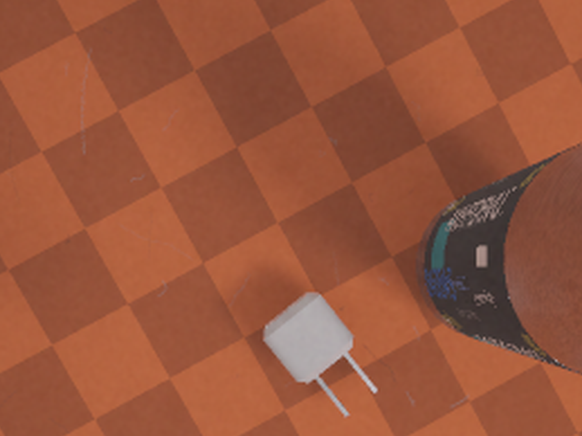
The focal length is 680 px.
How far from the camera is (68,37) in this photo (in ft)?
0.830

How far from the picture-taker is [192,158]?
25.0cm

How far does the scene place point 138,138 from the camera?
25.0 centimetres

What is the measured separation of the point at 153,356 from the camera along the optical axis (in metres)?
0.243

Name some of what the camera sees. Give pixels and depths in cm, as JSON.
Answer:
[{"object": "plug", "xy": [311, 340], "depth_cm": 21.7}]
